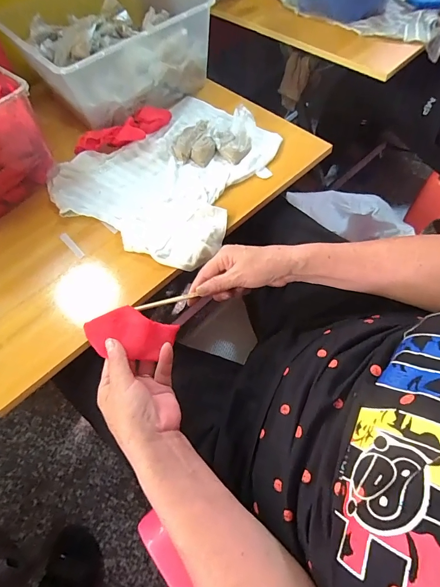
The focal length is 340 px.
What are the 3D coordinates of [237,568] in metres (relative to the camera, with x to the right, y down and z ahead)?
(0.014, 0.211, 0.278)

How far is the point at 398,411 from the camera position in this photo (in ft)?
0.720

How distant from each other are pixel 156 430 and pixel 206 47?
647 millimetres

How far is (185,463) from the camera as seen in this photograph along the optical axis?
0.323m

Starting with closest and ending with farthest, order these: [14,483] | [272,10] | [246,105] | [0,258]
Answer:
[0,258] → [246,105] → [272,10] → [14,483]

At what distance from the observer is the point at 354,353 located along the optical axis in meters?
0.327

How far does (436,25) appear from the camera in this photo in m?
0.594

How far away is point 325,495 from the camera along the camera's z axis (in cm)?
27.4

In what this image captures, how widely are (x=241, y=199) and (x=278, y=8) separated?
50.6 centimetres

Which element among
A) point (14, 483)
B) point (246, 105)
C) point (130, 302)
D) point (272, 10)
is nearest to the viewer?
point (130, 302)

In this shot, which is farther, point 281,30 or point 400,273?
point 281,30

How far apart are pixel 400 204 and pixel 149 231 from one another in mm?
960

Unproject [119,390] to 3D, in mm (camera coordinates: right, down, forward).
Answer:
(-99, 94, 346)

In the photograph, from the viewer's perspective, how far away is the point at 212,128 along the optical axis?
568 mm

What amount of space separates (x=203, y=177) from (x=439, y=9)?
1.934 feet

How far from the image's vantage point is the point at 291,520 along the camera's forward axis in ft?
0.990

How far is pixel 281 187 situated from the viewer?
523 mm

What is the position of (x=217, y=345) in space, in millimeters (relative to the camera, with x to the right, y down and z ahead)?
(-4, 87, 591)

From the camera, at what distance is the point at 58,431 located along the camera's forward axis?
878 millimetres

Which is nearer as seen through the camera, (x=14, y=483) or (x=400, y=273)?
(x=400, y=273)

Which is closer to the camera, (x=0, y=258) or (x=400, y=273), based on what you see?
(x=400, y=273)

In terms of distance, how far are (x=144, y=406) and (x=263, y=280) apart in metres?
0.192

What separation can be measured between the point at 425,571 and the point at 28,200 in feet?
2.040
